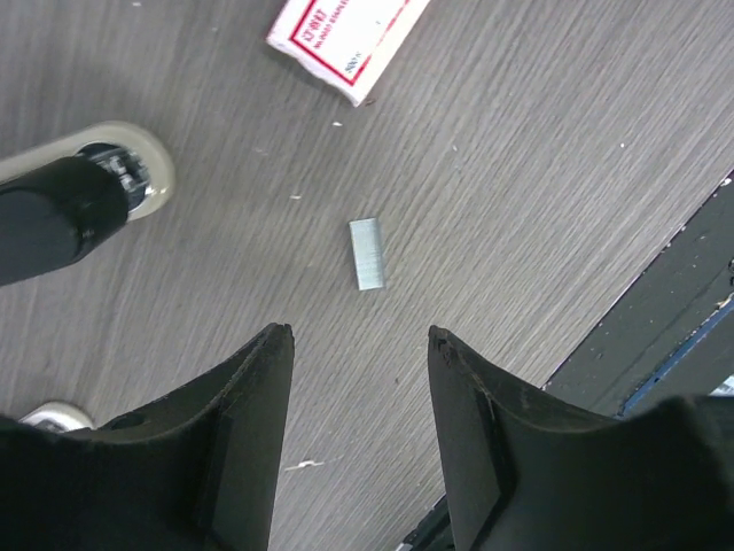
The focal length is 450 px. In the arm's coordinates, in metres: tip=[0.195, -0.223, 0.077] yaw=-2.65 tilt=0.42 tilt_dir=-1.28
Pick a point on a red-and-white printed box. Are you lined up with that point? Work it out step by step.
Red-and-white printed box: at (345, 40)
Spot straight below the gripper: (346, 255)
Offset right in the image: about 0.000 m
Offset up in the image: about 0.086 m
Image right, in the arm's axes = (cos(yaw), sin(yaw)) = (cos(-2.65), sin(-2.65)) = (-0.882, -0.472)
Image up, in the arm's axes = (-sin(yaw), cos(yaw)) = (0.472, -0.882)
Move = offset right * image right + offset up * image up = 0.000 * (-0.882, -0.472) + 0.086 * (0.472, -0.882) = (0.041, -0.076) m
New position = tip + move = (0.195, -0.223) + (0.041, -0.076) = (0.236, -0.299) m
Length of the move = sqrt(0.041^2 + (-0.076)^2) = 0.086 m
Lined up (within 0.02 m)? 0.086 >= 0.02, so no
